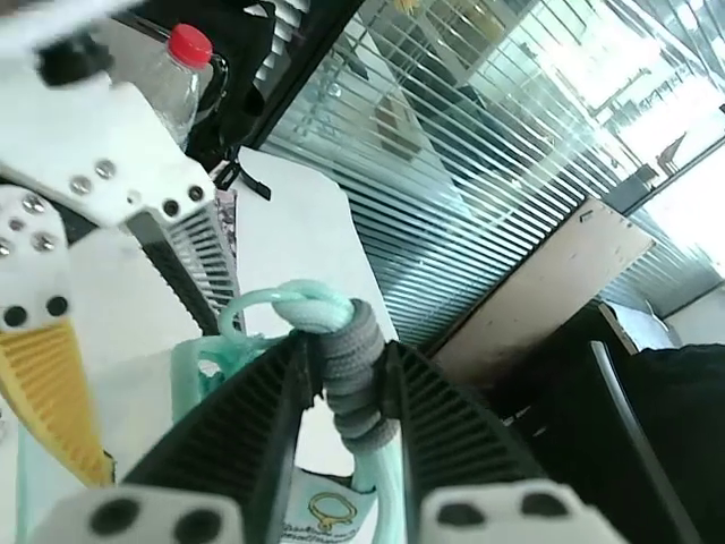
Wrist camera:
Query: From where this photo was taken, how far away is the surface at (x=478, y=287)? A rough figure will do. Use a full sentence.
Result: The depth at the surface at (x=478, y=287) is 1450 mm.
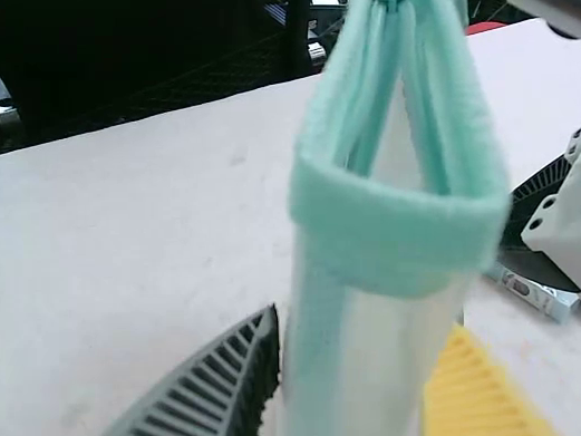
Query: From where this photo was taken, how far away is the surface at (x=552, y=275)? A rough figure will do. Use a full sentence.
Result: The depth at the surface at (x=552, y=275) is 183 mm.
